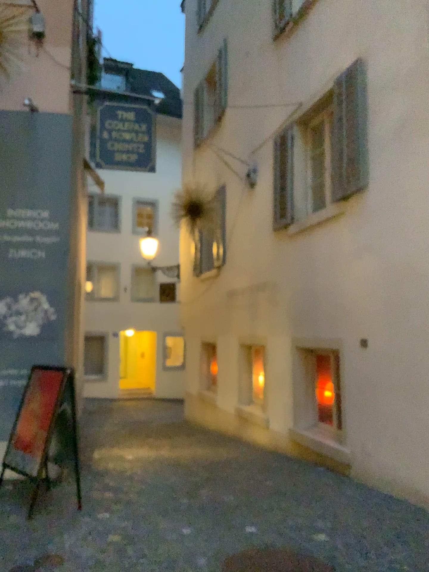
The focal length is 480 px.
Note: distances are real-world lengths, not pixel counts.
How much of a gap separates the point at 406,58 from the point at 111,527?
15.0 feet

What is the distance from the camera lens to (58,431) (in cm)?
407

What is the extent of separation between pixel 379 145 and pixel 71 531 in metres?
4.26

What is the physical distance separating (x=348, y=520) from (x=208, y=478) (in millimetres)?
1606

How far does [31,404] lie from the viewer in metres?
3.95

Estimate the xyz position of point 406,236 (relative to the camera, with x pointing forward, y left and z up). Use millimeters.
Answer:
(4211, -1685, 375)

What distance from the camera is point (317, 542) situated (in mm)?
3354

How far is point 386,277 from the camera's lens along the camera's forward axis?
448 centimetres

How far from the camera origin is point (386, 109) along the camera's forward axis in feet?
15.1

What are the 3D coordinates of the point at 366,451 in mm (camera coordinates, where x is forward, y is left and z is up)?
(4699, -1489, -1671)

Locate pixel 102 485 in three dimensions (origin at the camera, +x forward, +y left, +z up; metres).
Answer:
(4.47, 1.03, -1.90)

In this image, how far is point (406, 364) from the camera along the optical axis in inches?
165

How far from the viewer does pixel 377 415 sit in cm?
455

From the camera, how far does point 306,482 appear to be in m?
4.78

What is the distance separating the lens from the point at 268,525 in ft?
12.1
